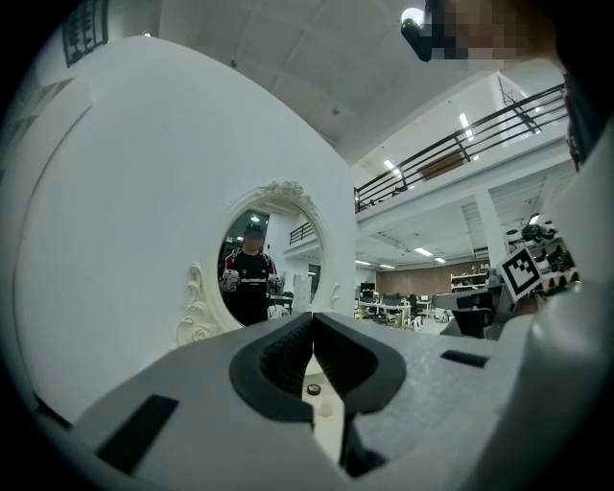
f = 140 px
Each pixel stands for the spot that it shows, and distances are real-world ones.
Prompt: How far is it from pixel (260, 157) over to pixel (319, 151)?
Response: Approximately 45 cm.

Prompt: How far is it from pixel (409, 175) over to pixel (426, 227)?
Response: Approximately 129 cm.

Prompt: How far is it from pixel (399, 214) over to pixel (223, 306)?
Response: Approximately 290 cm.

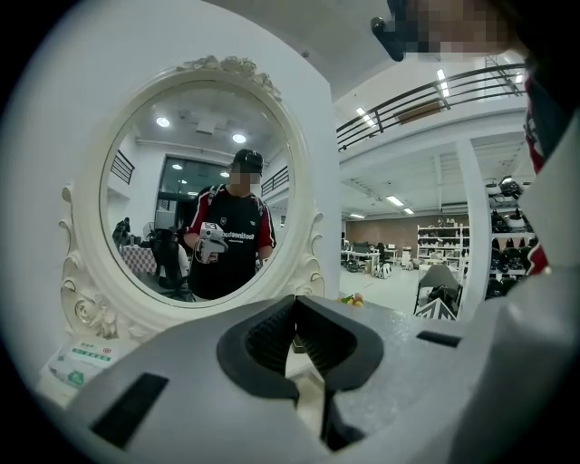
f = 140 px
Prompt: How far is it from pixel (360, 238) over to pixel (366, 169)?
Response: Approximately 385 cm.

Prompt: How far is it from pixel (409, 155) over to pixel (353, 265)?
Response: Approximately 427 cm.

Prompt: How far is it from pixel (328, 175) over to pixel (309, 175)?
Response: Approximately 13 cm.

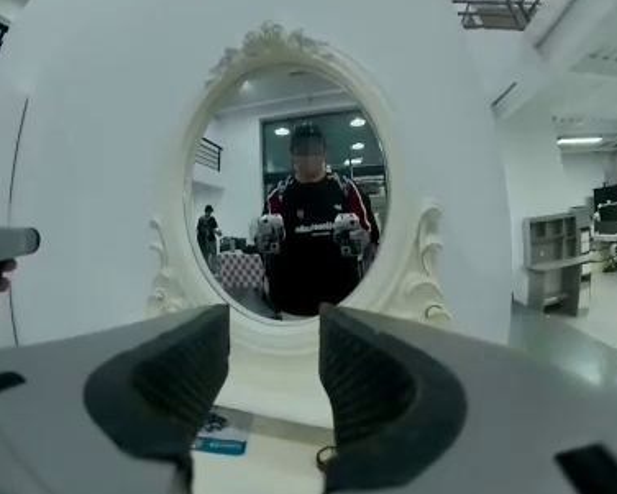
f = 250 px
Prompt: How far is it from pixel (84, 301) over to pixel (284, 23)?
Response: Approximately 98 cm.

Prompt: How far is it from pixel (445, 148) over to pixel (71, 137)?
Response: Approximately 109 cm.

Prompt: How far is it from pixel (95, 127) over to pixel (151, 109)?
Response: Approximately 25 cm.

